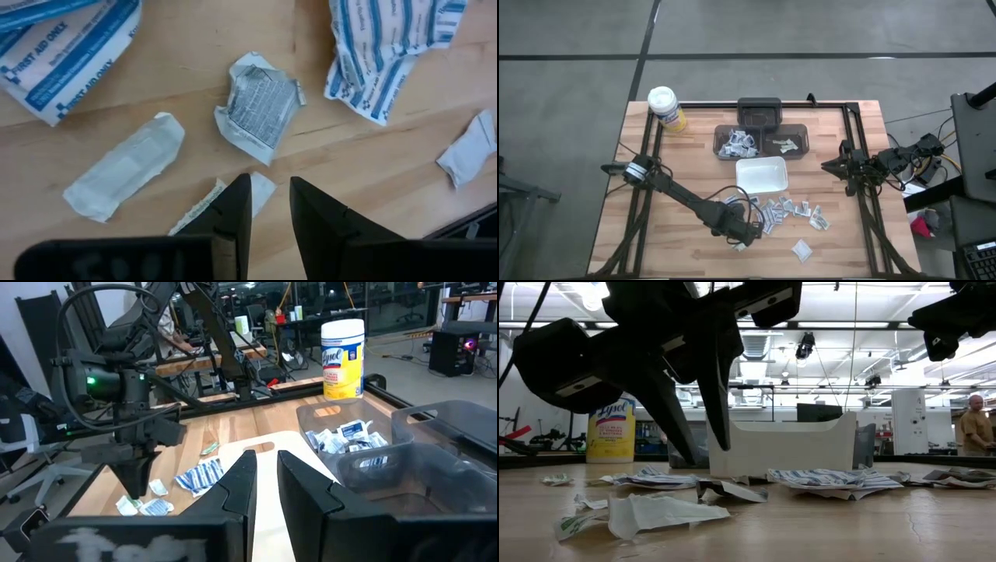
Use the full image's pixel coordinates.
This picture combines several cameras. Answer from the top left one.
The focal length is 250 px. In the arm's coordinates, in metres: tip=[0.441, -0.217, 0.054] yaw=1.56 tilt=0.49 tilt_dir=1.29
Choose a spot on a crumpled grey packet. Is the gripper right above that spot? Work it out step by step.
Crumpled grey packet: at (260, 105)
Spot straight below the gripper: (242, 154)
Offset right in the picture: about 0.009 m
Offset up in the picture: about 0.027 m
Picture right, in the arm's axes = (cos(yaw), sin(yaw)) = (cos(1.56), sin(1.56)) = (0.011, 1.000)
Picture up, in the arm's axes = (-sin(yaw), cos(yaw)) = (-1.000, 0.011)
Move = offset right * picture right + offset up * picture up = 0.009 * (0.011, 1.000) + 0.027 * (-1.000, 0.011) = (-0.027, 0.009) m
New position = tip + move = (0.441, -0.217) + (-0.027, 0.009) = (0.414, -0.208) m
Distance to move = sqrt((-0.027)^2 + 0.009^2) = 0.028 m
Lined up (within 0.02 m)? 0.028 >= 0.02, so no
